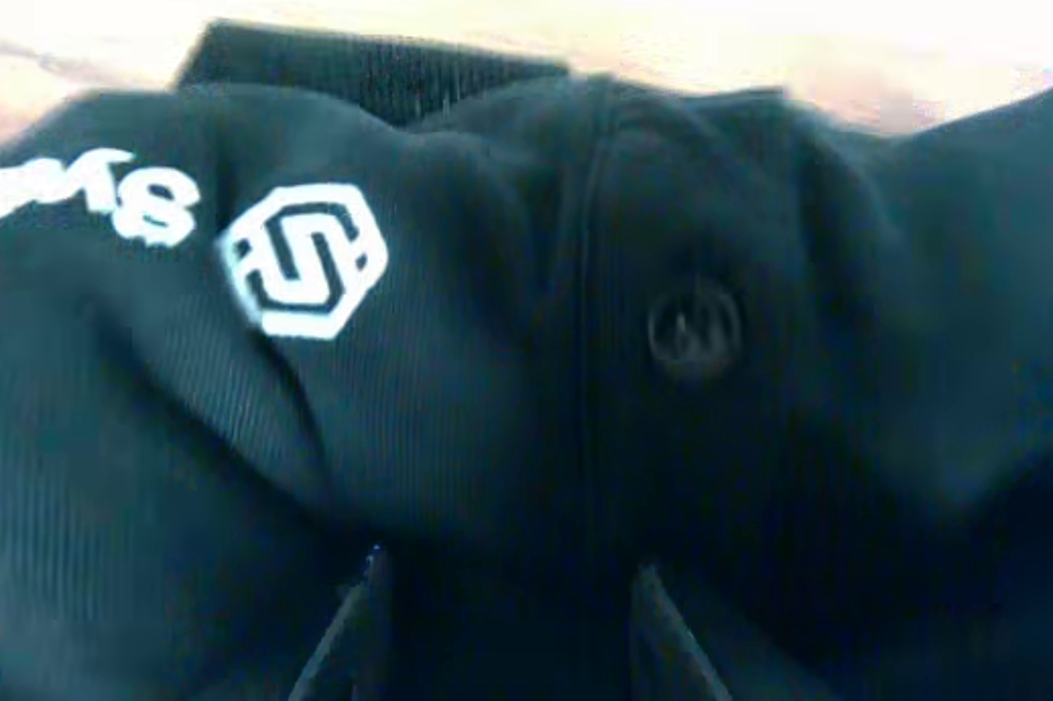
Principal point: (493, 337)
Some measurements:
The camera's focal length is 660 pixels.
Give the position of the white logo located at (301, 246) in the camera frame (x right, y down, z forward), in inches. (-1.1, -0.5, 3.8)
